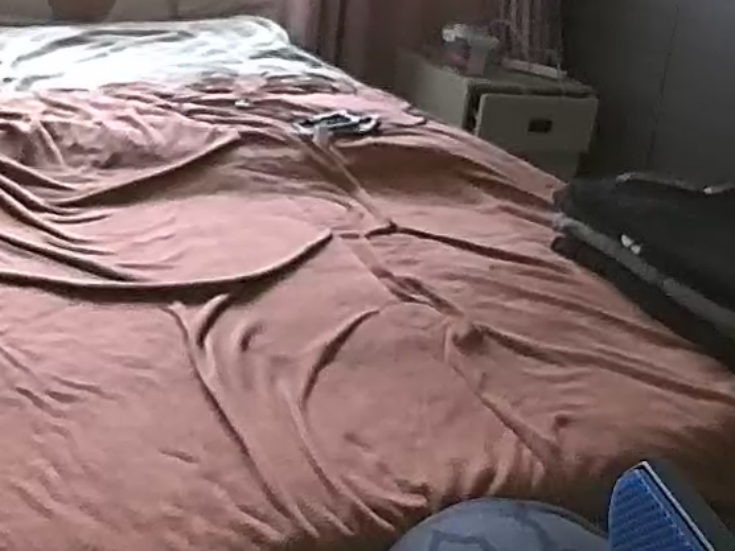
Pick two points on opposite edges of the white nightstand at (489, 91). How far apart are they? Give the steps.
Real size: about 52.6 cm
Opposite edges: (408, 53), (590, 140)
Size in pixels = sqrt((590 - 408)^2 + (140 - 53)^2) = 202 px
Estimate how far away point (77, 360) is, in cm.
57.5
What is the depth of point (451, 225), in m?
0.899
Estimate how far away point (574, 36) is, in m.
2.054
